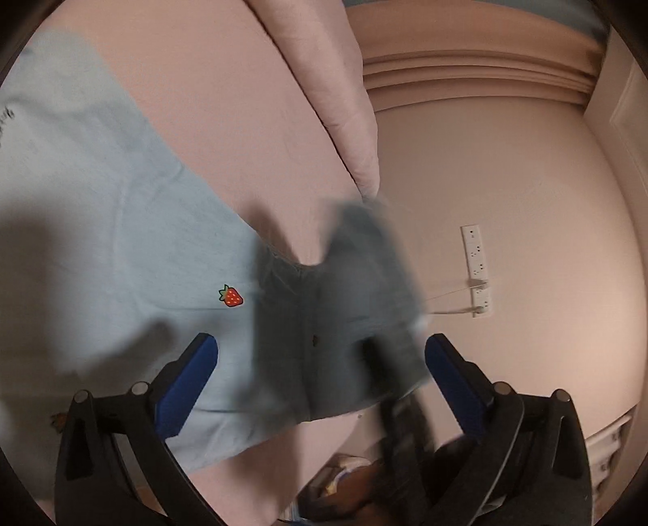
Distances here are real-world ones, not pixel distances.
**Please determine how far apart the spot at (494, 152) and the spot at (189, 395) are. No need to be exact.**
About 1631 millimeters apart.

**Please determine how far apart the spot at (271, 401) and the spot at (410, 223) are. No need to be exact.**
About 1173 millimeters apart.

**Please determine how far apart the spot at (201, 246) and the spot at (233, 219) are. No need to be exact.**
About 44 millimeters apart.

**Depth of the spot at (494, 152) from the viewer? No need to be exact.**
Depth: 1102 millimeters.

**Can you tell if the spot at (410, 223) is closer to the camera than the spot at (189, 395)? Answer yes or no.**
No.

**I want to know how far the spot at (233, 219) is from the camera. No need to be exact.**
194 millimeters.

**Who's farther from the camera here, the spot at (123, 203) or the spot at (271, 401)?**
The spot at (271, 401) is deeper.

